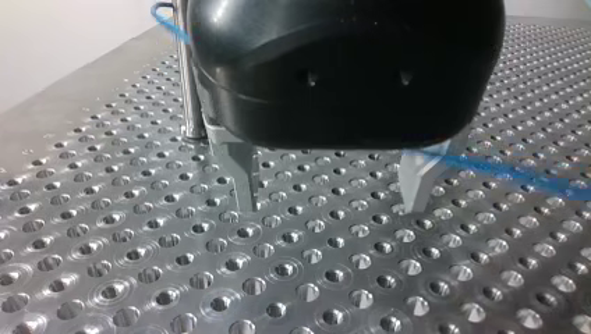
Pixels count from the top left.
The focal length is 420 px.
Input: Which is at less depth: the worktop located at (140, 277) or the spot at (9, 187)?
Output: worktop located at (140, 277)
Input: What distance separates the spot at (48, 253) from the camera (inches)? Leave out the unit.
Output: 6.7
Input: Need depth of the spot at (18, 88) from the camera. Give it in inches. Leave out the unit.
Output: 50.7
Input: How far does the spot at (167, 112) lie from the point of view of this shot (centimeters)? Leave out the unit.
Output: 29.4
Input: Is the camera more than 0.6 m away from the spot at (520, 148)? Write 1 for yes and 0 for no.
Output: 0
